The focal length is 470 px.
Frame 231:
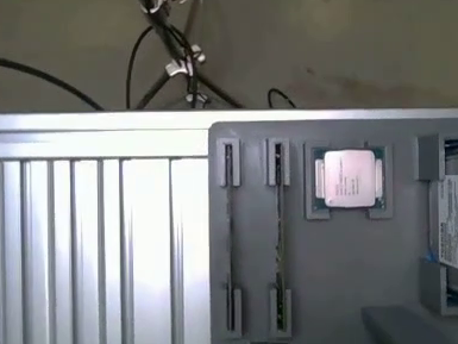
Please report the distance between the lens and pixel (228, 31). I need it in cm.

123.7 cm.

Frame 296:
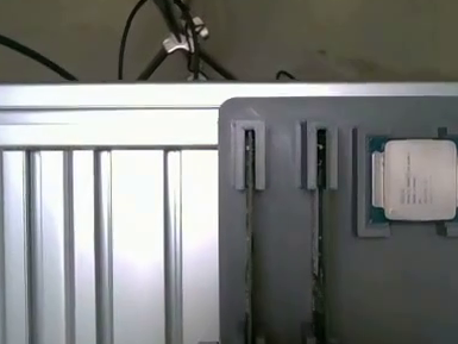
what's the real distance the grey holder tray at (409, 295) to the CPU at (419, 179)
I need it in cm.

6.6 cm.

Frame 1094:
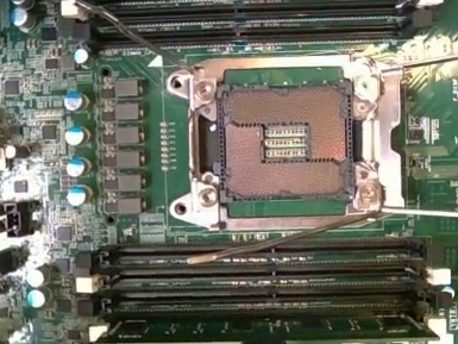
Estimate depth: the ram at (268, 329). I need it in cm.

19.2 cm.

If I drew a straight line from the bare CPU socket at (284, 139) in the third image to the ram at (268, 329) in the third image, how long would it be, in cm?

8.1 cm.

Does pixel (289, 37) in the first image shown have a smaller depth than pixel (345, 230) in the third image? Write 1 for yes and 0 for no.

0

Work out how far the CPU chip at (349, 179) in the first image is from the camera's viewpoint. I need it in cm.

34.5 cm.

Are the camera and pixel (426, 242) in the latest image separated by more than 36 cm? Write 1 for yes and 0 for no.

0

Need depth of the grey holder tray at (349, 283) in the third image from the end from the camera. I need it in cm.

35.7 cm.

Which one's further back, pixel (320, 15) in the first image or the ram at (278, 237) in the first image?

Pixel (320, 15) in the first image.

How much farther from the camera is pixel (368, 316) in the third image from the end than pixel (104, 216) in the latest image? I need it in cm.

13.2 cm.

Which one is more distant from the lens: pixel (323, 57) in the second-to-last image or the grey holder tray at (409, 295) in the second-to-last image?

Pixel (323, 57) in the second-to-last image.

